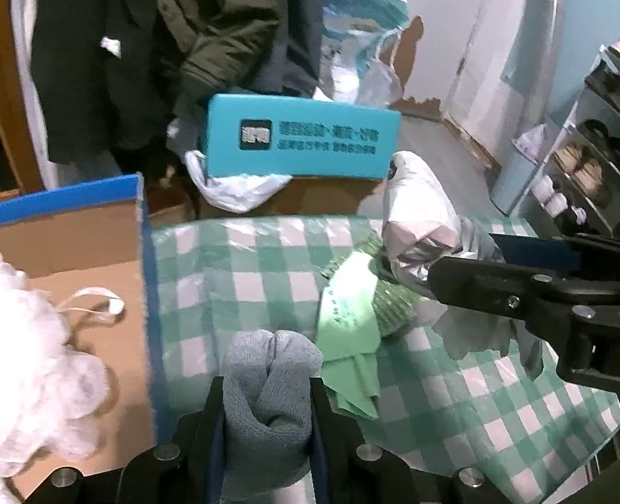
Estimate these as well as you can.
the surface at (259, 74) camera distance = 51.5 cm
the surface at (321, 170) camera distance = 59.0 cm
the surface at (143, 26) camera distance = 40.6 cm
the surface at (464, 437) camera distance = 28.7 cm
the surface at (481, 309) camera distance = 11.9 cm
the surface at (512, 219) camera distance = 54.4 cm
